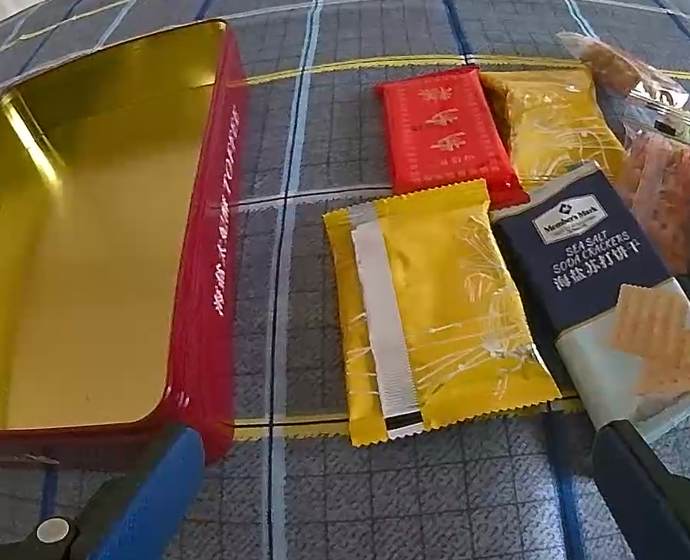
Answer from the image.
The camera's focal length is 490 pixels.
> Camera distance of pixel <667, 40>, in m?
About 0.293 m
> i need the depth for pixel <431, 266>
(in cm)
About 18.3 cm
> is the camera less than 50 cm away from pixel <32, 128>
Yes
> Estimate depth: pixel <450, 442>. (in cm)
About 16.2 cm
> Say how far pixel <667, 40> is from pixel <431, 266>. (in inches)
About 12.3 in
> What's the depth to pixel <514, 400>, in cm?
About 15.6 cm
